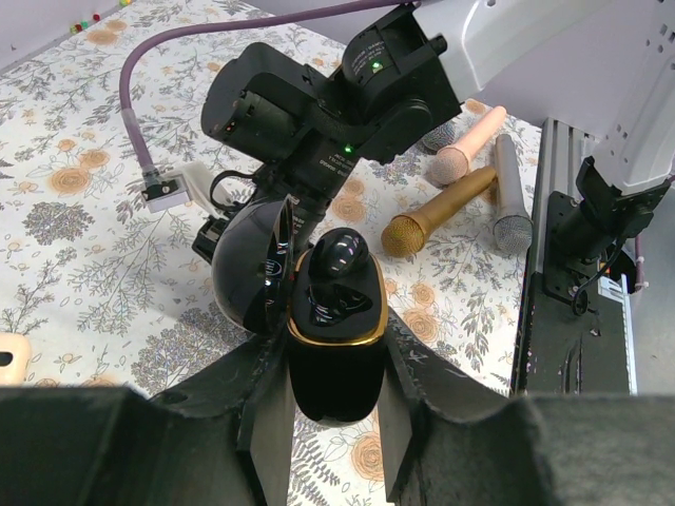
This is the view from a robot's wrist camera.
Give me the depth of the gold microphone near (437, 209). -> 0.548m
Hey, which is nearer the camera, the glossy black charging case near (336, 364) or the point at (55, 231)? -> The glossy black charging case near (336, 364)
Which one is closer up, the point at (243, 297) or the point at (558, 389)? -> The point at (243, 297)
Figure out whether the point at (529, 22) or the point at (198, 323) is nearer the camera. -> The point at (529, 22)
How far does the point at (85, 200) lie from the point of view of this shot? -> 0.487m
